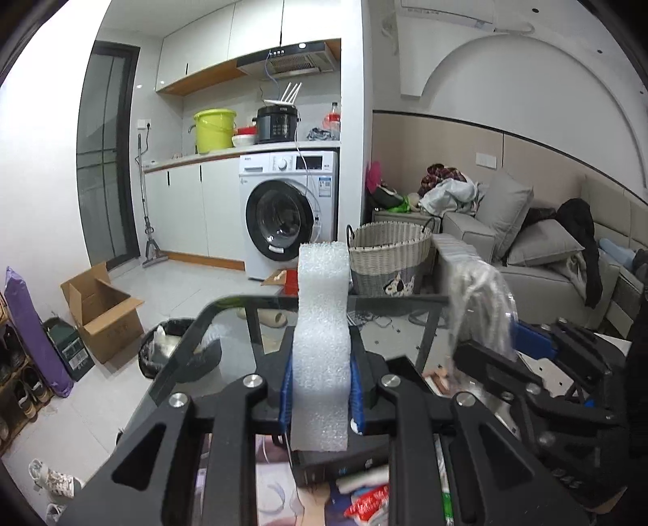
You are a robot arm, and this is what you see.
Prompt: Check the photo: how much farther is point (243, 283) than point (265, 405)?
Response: 1.57 m

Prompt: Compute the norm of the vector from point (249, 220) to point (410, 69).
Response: 1.62 m

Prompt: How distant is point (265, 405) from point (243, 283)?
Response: 1.65 m

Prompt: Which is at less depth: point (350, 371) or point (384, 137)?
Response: Point (350, 371)

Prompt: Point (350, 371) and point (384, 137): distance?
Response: 1.89 m

